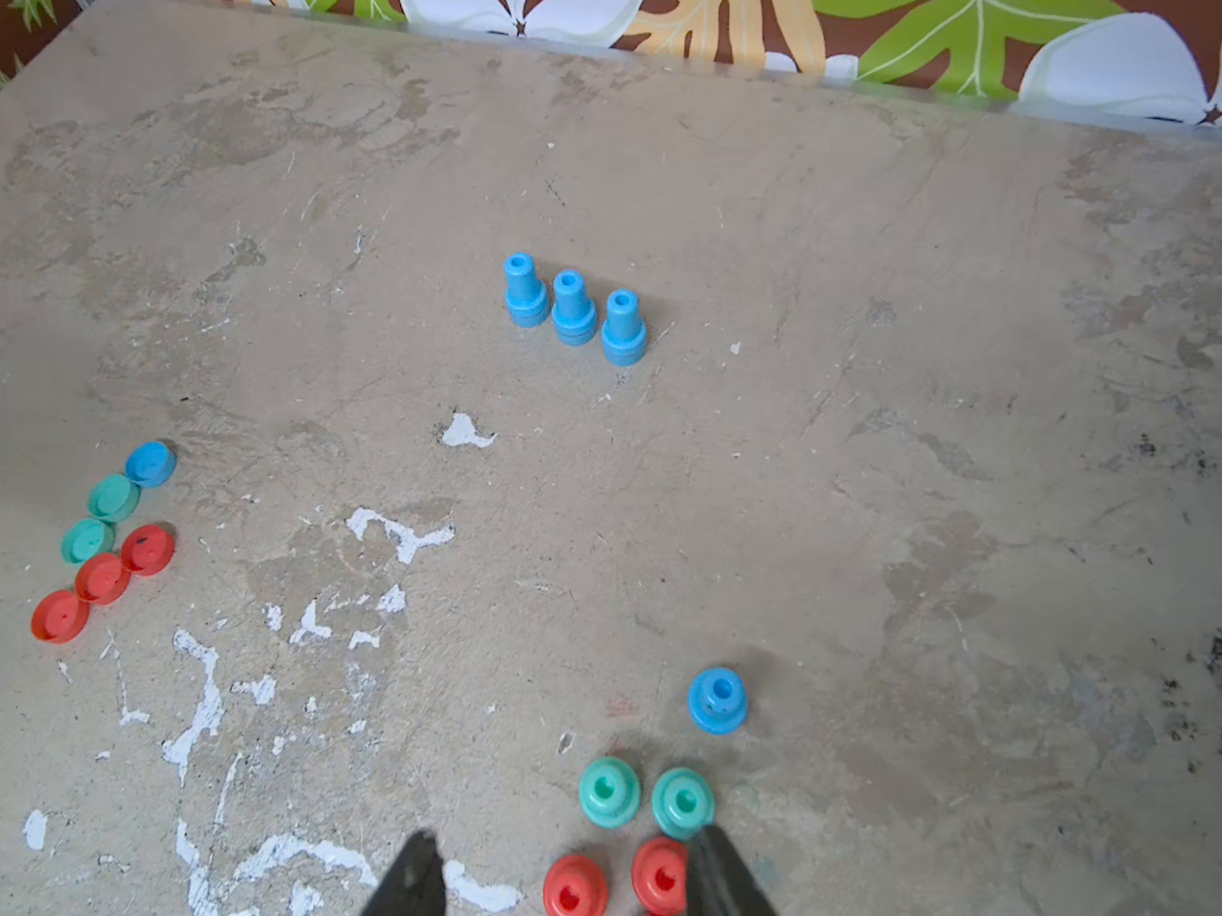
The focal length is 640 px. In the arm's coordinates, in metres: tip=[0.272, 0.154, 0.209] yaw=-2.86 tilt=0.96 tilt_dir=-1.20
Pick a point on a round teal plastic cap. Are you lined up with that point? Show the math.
Round teal plastic cap: pixel (609, 783)
Going straight down, the gripper lands at: (616, 868)
Error right in the picture ~ -0.001 m
Error up in the picture ~ 0.027 m
Picture right, in the arm's axes = (cos(yaw), sin(yaw)) = (cos(-2.86), sin(-2.86)) = (-0.961, -0.278)
Picture up, in the arm's axes = (-sin(yaw), cos(yaw)) = (0.278, -0.961)
Move = error right * picture right + error up * picture up = -0.001 * (-0.961, -0.278) + 0.027 * (0.278, -0.961) = (0.008, -0.026) m
Goal = tip + move = (0.272, 0.154) + (0.008, -0.026) = (0.280, 0.128) m
Length of the move = sqrt(0.008**2 + (-0.026)**2) = 0.027 m
Lined up (within 0.02 m)? 0.027 >= 0.02, so no
